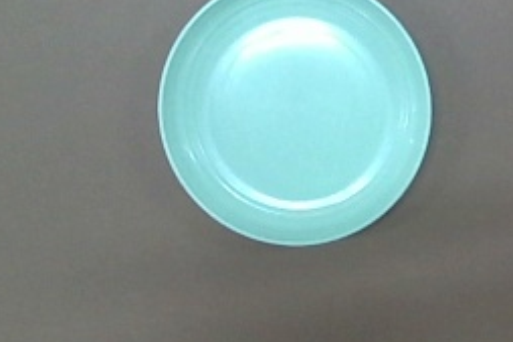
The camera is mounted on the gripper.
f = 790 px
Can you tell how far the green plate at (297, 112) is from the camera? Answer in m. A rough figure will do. 0.59 m
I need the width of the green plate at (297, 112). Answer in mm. 197 mm
